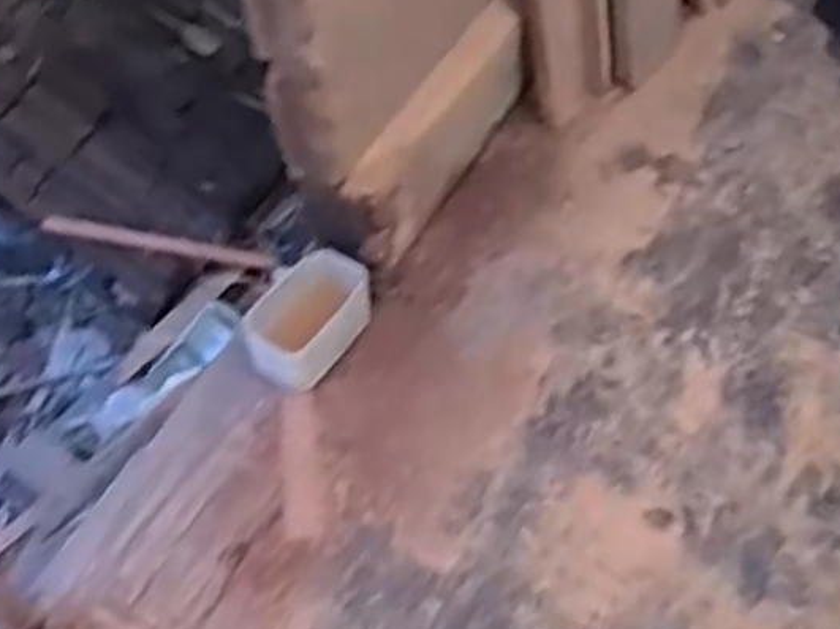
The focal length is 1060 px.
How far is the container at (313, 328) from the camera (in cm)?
153.8
